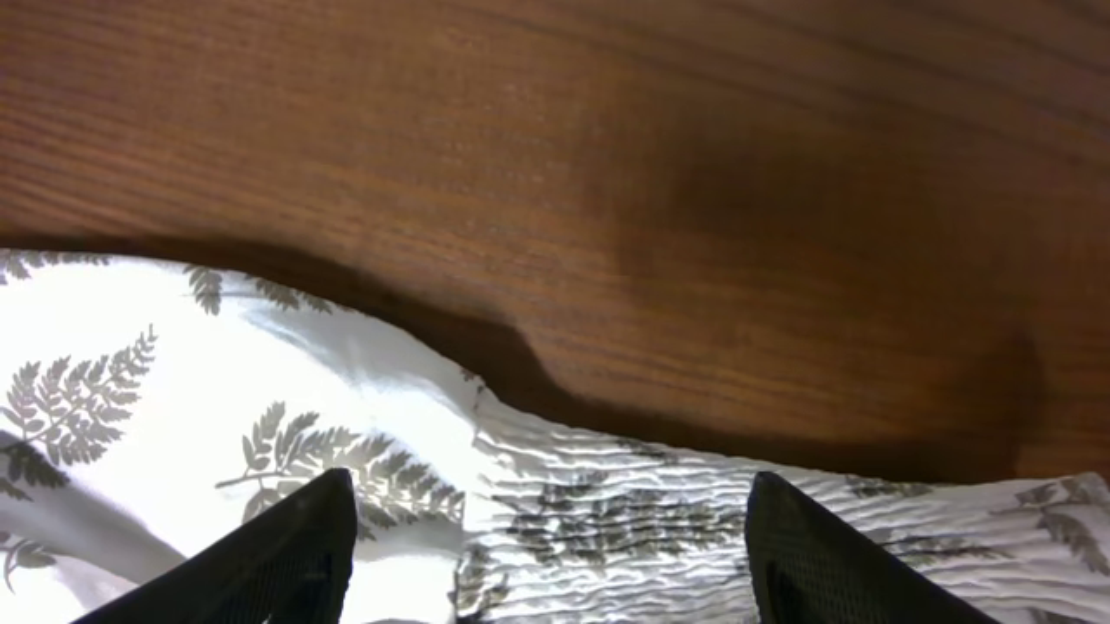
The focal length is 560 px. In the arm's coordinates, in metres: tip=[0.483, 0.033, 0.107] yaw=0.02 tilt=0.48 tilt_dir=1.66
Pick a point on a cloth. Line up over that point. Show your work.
Cloth: pixel (202, 387)
Going straight down, the gripper lands at: (561, 423)
Error right in the image ~ -0.128 m
Error up in the image ~ 0.012 m
Image right, in the arm's axes = (cos(yaw), sin(yaw)) = (cos(0.02), sin(0.02)) = (1.000, 0.020)
Image up, in the arm's axes = (-sin(yaw), cos(yaw)) = (-0.020, 1.000)
Move = error right * image right + error up * image up = -0.128 * (1.000, 0.020) + 0.012 * (-0.020, 1.000) = (-0.128, 0.009) m
New position = tip + move = (0.483, 0.033) + (-0.128, 0.009) = (0.355, 0.042) m
Distance to move = sqrt((-0.128)**2 + 0.009**2) = 0.128 m
Lined up to begin with (within 0.02 m)? 0.128 >= 0.02, so no
